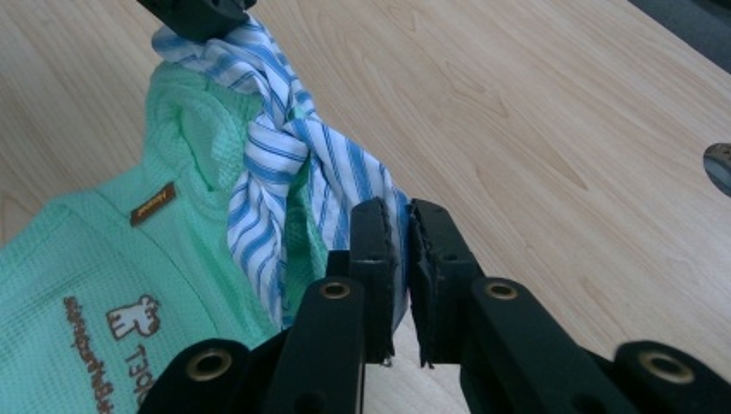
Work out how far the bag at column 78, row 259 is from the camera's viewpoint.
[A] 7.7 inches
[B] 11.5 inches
[A] 7.7 inches
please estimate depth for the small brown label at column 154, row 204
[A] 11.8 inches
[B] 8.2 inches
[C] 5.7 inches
[B] 8.2 inches
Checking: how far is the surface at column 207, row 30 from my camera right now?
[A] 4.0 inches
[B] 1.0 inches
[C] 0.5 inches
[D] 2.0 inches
[A] 4.0 inches
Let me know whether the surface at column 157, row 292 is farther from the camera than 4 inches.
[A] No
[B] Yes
[B] Yes
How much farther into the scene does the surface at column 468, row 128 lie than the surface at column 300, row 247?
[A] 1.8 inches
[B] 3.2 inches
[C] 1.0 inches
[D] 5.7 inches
[D] 5.7 inches
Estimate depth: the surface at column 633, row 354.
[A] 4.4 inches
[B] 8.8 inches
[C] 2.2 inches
[C] 2.2 inches
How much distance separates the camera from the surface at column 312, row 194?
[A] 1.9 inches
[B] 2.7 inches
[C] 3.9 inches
[C] 3.9 inches
